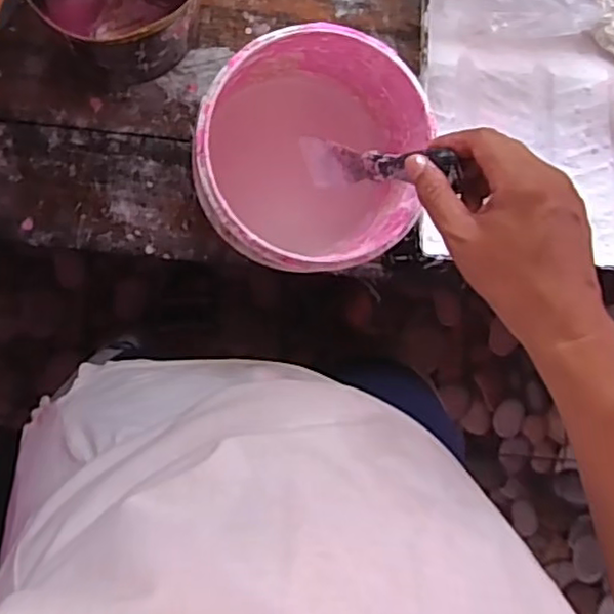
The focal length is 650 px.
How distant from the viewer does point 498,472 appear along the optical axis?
1.532m

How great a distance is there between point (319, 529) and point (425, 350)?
1.179 metres

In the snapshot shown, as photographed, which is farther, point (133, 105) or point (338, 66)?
point (133, 105)

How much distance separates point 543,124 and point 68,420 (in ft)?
1.768

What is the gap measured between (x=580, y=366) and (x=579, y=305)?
33 millimetres

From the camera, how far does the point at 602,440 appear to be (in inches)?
15.08

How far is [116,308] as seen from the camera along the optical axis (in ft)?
4.514

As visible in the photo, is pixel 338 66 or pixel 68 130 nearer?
pixel 338 66

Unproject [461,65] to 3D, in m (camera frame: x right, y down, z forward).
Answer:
(0.163, -0.256, 0.658)

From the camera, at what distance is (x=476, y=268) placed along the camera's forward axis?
1.298 ft

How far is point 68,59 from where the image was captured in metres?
0.601

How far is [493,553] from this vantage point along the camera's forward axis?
0.367 m

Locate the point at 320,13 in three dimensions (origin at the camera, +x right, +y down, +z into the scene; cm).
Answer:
(1.5, -31.1, 64.2)

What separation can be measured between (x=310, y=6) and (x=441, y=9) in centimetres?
14.6

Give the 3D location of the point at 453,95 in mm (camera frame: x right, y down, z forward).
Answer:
(152, -221, 653)

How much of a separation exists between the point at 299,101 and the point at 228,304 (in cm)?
77.2

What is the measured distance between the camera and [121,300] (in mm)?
1371

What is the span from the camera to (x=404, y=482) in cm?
38.5

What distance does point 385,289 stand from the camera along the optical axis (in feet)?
4.883

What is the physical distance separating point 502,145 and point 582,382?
13.9cm
